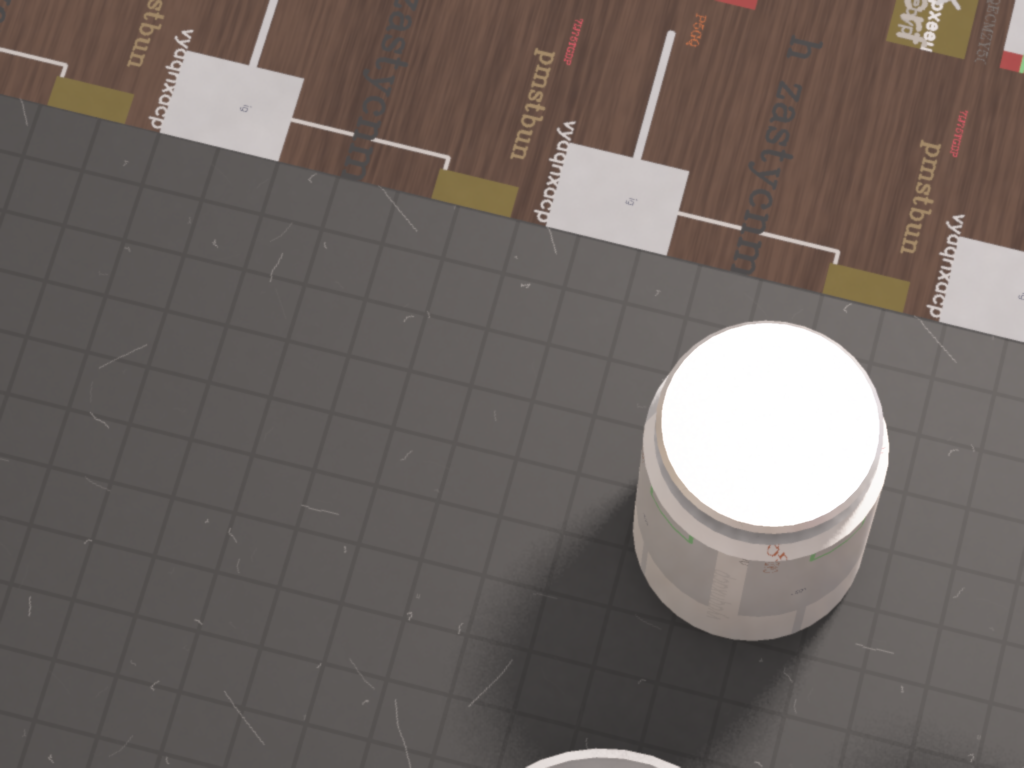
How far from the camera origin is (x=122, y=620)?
1.351 meters

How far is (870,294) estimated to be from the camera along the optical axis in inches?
88.86

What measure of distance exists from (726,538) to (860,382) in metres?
0.068

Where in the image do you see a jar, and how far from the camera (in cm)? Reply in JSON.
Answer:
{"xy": [759, 480], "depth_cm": 125.6}

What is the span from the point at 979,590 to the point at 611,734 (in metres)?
0.142

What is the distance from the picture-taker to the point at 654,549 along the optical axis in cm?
131.7

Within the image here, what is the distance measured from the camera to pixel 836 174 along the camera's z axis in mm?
2286

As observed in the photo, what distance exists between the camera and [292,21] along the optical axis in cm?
232.1

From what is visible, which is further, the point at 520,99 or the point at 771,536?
the point at 520,99

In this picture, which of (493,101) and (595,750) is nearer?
(595,750)

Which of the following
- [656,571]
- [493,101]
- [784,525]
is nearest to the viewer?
[784,525]

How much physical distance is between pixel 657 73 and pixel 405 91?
0.501ft

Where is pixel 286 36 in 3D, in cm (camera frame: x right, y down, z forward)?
(-13.7, -21.1, 231.7)

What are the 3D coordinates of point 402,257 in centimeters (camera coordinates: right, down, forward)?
(-4.0, -4.7, 140.5)

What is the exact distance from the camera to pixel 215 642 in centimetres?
134.8

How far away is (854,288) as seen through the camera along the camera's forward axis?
7.409 ft

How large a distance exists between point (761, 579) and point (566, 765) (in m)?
0.094

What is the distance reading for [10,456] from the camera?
137.4cm
